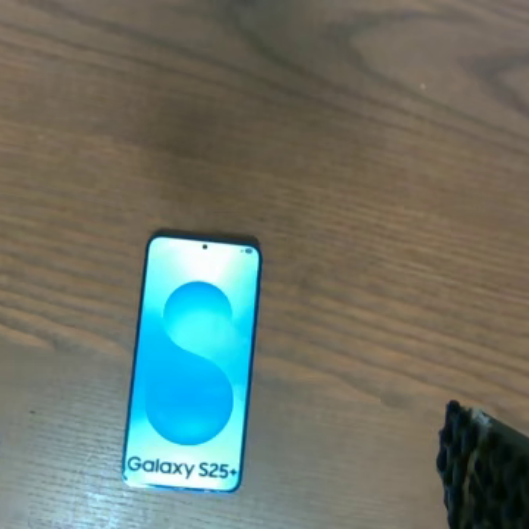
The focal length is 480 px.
the phone z distance from camera	30.7 centimeters
the phone breadth	7.6 centimeters
the phone major axis length	15.9 centimeters
